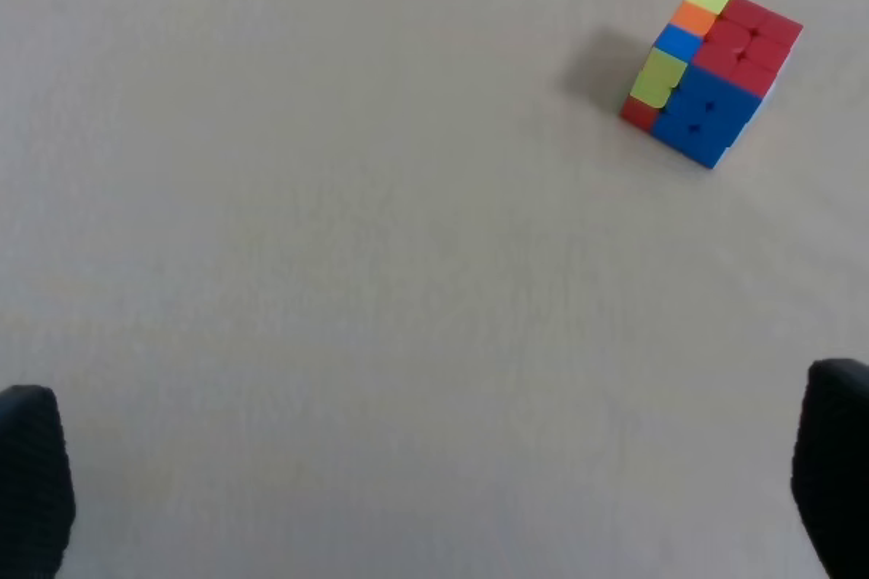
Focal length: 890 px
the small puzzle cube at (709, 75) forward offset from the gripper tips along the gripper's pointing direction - 0.291 meters
